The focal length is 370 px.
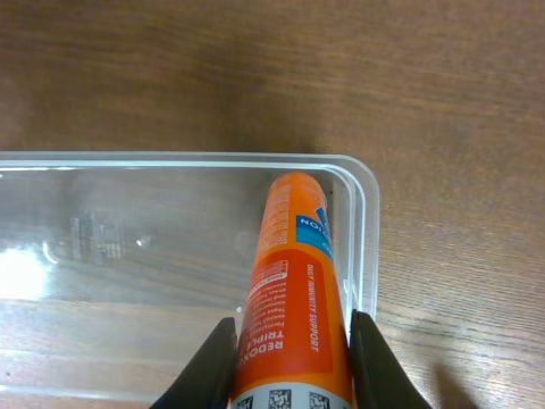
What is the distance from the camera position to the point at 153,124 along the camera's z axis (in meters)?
0.281

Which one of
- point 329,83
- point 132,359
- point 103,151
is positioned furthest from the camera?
point 132,359

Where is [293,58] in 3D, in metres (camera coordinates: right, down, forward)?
(0.015, -0.106, 0.266)

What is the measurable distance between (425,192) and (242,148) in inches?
5.48

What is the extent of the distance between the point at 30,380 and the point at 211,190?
23.6 centimetres

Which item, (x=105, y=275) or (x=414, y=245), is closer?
(x=414, y=245)

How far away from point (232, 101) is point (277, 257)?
0.627 feet

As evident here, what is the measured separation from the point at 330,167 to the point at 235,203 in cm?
12.1

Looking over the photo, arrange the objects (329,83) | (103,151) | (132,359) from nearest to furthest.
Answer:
(329,83), (103,151), (132,359)

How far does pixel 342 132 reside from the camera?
269mm

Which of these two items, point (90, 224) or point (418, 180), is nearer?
point (418, 180)

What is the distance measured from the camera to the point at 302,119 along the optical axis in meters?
0.271

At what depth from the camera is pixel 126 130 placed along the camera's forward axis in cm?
28.3

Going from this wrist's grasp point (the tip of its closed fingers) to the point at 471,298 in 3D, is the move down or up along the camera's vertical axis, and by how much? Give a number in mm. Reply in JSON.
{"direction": "down", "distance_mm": 37}

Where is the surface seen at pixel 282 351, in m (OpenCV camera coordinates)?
(0.002, 0.031, 0.077)

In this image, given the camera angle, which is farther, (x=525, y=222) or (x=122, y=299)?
(x=122, y=299)

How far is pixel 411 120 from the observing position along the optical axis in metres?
0.264

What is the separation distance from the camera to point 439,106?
0.261 m

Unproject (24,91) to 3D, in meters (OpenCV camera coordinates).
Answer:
(-0.194, -0.088, 0.286)

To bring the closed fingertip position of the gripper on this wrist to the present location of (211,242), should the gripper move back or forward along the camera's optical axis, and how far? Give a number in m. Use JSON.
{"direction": "forward", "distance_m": 0.194}

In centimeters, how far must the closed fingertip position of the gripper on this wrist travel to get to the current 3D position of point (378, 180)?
20.1

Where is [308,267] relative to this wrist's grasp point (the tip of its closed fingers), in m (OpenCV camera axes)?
(0.010, -0.017, 0.008)

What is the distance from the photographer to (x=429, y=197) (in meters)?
0.270

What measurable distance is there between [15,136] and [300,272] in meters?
0.295

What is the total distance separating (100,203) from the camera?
292 mm

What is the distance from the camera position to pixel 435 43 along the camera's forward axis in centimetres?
25.6

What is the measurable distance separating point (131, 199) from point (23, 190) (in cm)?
9.1
